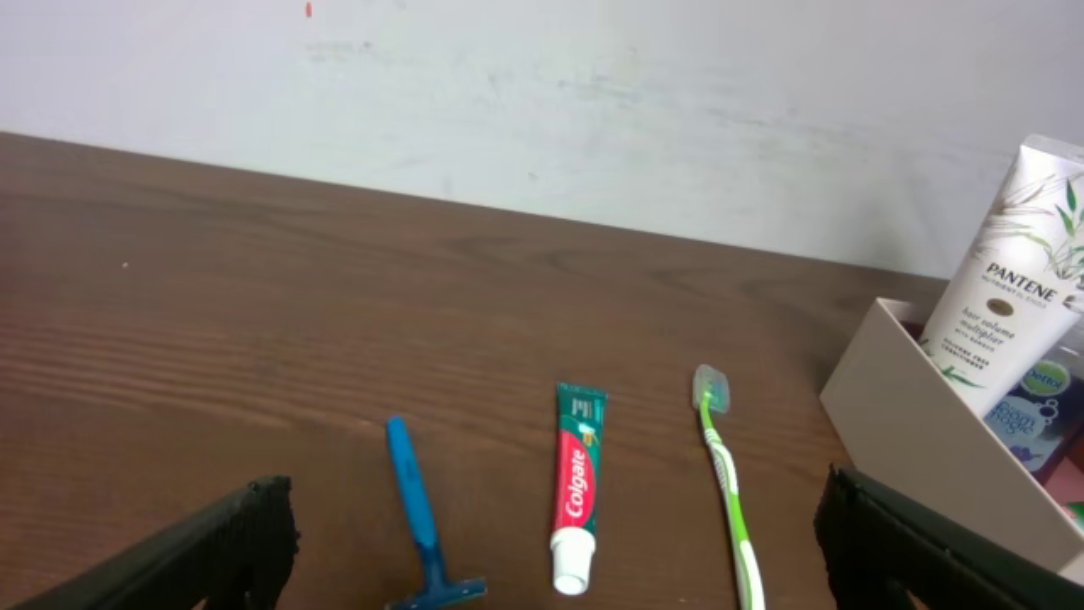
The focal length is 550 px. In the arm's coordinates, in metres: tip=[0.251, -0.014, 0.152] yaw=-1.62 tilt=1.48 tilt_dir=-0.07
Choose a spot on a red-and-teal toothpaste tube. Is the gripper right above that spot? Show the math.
Red-and-teal toothpaste tube: at (581, 400)
Where the gripper would land: below the picture
Offset right in the picture ≈ 0.055 m
Offset up in the picture ≈ 0.208 m
Picture right, in the arm's axes = (cos(yaw), sin(yaw)) = (cos(-1.62), sin(-1.62)) = (-0.049, -0.999)
Picture up, in the arm's axes = (-sin(yaw), cos(yaw)) = (0.999, -0.049)
Move = offset right × picture right + offset up × picture up = 0.055 × (-0.049, -0.999) + 0.208 × (0.999, -0.049) = (0.205, -0.065) m
Target = tip + move = (0.251, -0.014) + (0.205, -0.065) = (0.456, -0.079) m
Length of the move = √(0.205² + (-0.065)²) = 0.215 m
Lined up (within 0.02 m)? 0.215 ≥ 0.02, so no
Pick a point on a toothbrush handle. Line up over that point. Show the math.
Toothbrush handle: at (742, 568)
Where the gripper would land: below the picture
Offset right in the picture ≈ 0.131 m
Offset up in the picture ≈ 0.101 m
Picture right, in the arm's axes = (cos(yaw), sin(yaw)) = (cos(-1.62), sin(-1.62)) = (-0.049, -0.999)
Picture up, in the arm's axes = (-sin(yaw), cos(yaw)) = (0.999, -0.049)
Move = offset right × picture right + offset up × picture up = 0.131 × (-0.049, -0.999) + 0.101 × (0.999, -0.049) = (0.094, -0.136) m
Target = tip + move = (0.251, -0.014) + (0.094, -0.136) = (0.345, -0.150) m
Length of the move = √(0.094² + (-0.136)²) = 0.165 m
Already lined up (within 0.02 m)? 0.165 ≥ 0.02, so no
